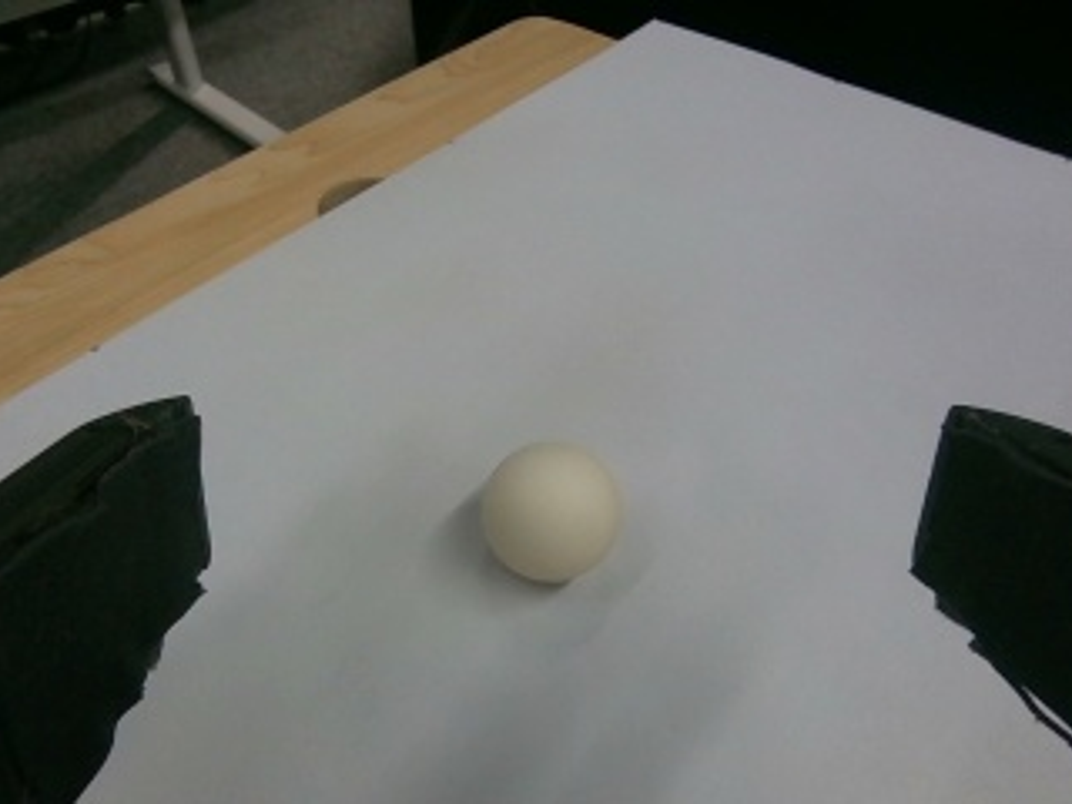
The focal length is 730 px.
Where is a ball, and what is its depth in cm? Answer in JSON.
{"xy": [547, 510], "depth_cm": 19.3}
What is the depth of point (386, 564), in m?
0.22
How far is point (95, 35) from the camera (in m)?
1.79
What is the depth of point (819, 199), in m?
0.35
